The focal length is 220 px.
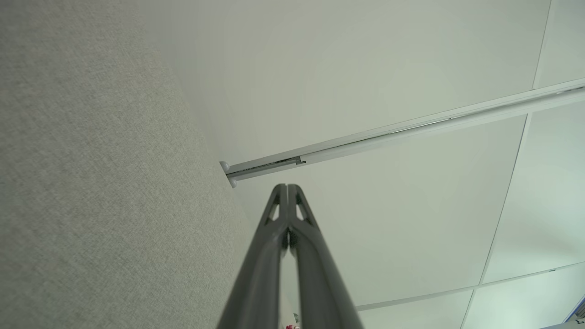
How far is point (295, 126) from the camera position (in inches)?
27.83

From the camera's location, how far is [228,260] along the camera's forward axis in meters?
0.325

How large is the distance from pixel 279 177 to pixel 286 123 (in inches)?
7.85

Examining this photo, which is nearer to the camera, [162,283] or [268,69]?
[162,283]

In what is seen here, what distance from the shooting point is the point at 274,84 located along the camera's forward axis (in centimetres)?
63.9

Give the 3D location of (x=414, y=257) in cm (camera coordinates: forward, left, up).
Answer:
(106.7, -58.7, -40.1)

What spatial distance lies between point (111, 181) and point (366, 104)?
0.667m

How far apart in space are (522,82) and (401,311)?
125.2 centimetres

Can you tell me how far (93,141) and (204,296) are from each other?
189mm

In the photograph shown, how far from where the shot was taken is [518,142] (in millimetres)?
791

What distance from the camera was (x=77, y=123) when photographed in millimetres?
159

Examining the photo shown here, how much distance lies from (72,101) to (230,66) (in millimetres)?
510

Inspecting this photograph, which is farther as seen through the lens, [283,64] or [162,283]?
[283,64]

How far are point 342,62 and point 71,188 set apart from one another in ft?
2.110

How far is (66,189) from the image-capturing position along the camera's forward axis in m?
0.140

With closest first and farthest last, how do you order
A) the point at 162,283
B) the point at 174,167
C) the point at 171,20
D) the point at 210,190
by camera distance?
1. the point at 162,283
2. the point at 174,167
3. the point at 210,190
4. the point at 171,20

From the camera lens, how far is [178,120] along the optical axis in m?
0.303

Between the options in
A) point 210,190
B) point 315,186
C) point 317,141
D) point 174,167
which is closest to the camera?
point 174,167

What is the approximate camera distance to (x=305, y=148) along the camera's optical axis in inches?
29.43

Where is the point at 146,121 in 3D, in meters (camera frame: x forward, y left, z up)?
(0.234, 0.156, 0.055)

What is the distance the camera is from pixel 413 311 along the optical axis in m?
1.284

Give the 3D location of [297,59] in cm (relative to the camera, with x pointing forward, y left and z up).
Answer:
(60.9, -1.3, 31.4)

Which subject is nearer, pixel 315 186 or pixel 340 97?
pixel 340 97
